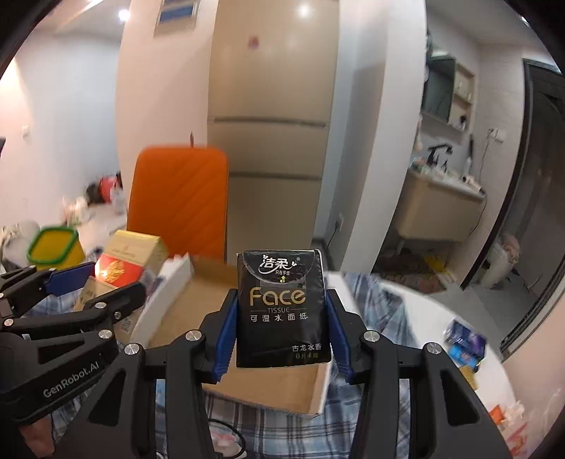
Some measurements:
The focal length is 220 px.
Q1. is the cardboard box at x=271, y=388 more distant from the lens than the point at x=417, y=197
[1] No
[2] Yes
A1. [1] No

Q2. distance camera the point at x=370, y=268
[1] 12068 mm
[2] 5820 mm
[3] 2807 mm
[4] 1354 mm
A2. [4] 1354 mm

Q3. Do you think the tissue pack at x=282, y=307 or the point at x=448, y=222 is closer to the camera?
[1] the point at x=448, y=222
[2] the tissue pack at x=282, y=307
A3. [2] the tissue pack at x=282, y=307

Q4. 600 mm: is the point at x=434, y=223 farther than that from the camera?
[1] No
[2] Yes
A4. [2] Yes

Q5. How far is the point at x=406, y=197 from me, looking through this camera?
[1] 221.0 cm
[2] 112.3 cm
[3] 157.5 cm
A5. [2] 112.3 cm

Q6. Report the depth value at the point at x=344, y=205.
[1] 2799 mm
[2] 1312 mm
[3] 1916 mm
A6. [2] 1312 mm

